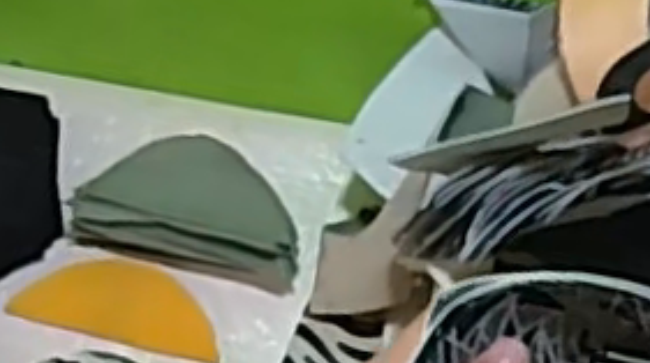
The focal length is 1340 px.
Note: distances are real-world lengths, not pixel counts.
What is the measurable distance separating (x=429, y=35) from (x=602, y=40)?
126mm

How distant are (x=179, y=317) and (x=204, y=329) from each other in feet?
0.05

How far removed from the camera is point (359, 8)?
0.71 m

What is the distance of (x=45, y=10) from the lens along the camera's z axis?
769 millimetres

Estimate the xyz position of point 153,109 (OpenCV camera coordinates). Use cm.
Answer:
(-9.9, -4.1, 77.5)

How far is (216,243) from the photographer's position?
27.54 inches

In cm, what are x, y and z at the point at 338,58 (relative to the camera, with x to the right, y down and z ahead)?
(0.8, -6.8, 74.2)

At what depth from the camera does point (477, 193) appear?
0.54 m

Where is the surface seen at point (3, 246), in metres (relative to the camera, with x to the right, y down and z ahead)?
(-0.172, 0.035, 0.716)

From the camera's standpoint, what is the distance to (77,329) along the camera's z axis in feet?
2.27

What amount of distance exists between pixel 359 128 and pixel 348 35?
68mm

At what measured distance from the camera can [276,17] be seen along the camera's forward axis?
2.405ft

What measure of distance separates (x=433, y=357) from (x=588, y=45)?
256 mm

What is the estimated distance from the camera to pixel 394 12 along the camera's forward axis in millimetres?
709

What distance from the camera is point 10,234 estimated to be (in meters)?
0.72

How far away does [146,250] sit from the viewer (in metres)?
0.71

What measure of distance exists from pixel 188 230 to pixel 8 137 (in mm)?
123
